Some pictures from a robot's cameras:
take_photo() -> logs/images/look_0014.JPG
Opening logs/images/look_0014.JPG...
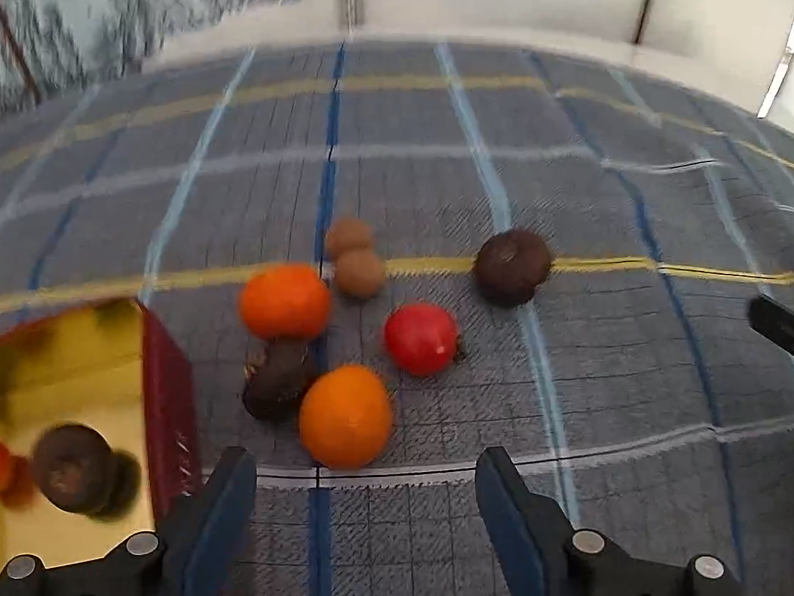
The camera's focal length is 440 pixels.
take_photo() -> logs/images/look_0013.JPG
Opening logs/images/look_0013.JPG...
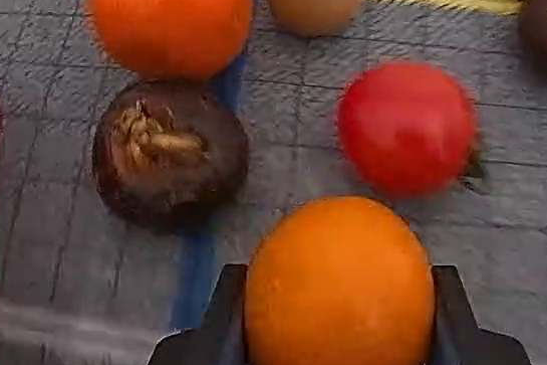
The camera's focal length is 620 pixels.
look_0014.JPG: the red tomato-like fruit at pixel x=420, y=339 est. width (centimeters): 3.3
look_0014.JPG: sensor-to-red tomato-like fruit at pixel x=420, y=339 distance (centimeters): 18.3
